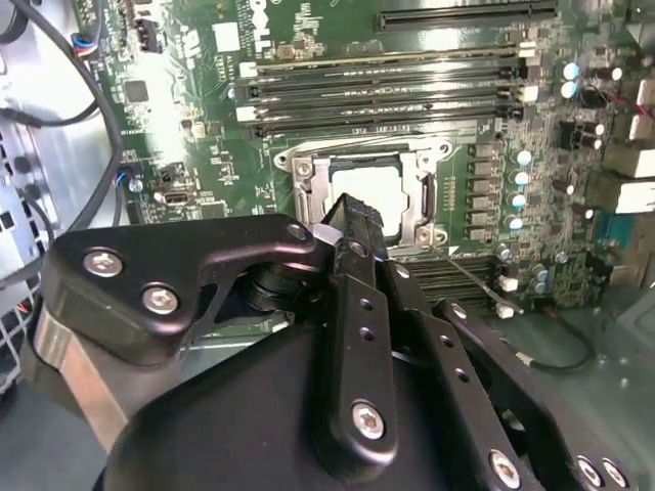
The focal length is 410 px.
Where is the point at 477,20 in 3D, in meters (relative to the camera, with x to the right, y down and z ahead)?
(0.079, -0.116, 0.210)

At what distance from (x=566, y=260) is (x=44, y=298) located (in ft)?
0.946

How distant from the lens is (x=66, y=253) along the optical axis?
0.228ft

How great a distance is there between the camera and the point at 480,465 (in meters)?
0.064

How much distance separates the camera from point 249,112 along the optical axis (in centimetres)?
20.9

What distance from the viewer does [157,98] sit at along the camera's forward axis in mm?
223

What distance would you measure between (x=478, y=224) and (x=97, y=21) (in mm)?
240

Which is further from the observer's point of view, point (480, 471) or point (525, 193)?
point (525, 193)

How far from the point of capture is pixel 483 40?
0.704 feet

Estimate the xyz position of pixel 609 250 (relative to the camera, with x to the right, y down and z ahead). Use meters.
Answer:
(0.185, 0.005, 0.262)

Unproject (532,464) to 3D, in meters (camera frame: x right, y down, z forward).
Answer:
(0.046, 0.050, 0.090)

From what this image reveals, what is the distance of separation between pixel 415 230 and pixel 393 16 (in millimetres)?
120

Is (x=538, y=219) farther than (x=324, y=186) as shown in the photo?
Yes

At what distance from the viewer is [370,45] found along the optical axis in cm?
21.5

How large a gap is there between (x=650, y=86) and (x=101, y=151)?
0.312 m

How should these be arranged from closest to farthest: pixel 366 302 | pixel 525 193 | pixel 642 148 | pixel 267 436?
pixel 267 436, pixel 366 302, pixel 642 148, pixel 525 193

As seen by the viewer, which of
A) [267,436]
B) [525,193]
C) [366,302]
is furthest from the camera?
[525,193]

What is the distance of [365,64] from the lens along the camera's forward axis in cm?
21.7

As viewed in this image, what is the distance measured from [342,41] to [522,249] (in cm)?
17.2

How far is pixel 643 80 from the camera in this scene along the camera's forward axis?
214 mm

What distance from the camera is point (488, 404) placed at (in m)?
0.082

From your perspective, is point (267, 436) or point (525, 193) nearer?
point (267, 436)

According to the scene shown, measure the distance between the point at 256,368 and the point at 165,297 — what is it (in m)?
0.021
